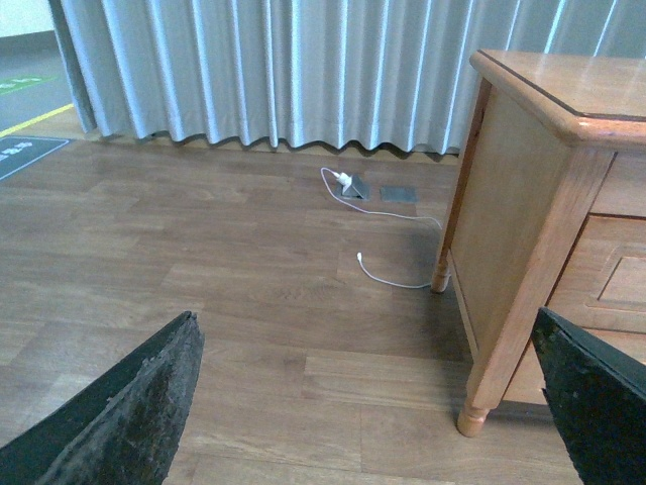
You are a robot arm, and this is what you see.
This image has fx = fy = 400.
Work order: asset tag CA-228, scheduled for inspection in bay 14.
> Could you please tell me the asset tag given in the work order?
CA-228
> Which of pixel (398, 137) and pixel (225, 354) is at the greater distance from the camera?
pixel (398, 137)
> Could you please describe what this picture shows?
A wooden desk with drawers stands on a wood-look floor, with thin white cables on the floor, a pale curtain behind, and two dark gripper fingers at the lower edges.
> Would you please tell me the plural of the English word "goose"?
Geese
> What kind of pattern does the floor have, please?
The floor has a brown wood-grain plank pattern.
